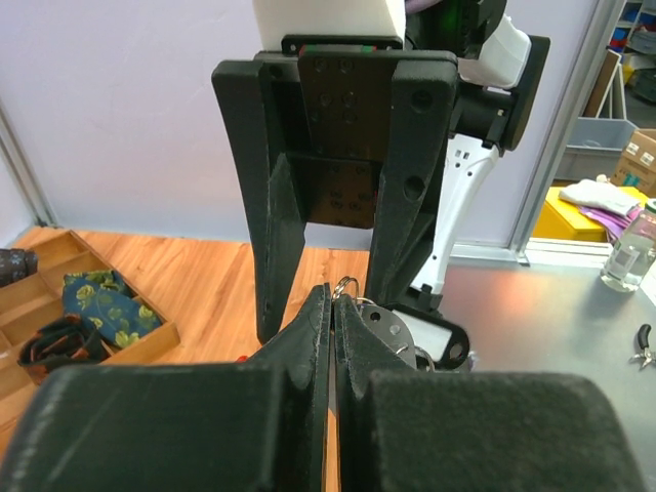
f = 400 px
When the spot at pixel <292, 326> and the spot at pixel <470, 62> are compared by distance to the camera, the closer is the spot at pixel <292, 326>.
The spot at pixel <126, 332> is at a depth of 58.2 cm.
The depth of the spot at pixel <235, 236> exceeds that of the spot at pixel <325, 362> by 79.1 cm.
